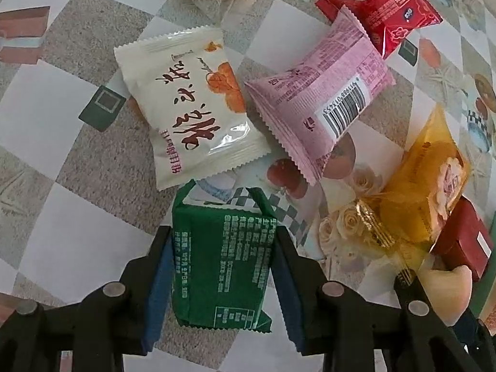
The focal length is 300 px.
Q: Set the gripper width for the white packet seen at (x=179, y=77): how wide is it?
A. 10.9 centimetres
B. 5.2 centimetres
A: B
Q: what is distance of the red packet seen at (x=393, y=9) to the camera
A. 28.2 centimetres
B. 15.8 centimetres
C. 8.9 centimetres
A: B
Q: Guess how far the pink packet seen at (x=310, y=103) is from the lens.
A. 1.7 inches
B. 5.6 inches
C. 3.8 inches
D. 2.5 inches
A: B
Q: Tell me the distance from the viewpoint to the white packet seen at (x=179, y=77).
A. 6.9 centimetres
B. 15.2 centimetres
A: B
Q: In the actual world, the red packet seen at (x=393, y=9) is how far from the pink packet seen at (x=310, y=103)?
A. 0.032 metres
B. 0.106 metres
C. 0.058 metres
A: B
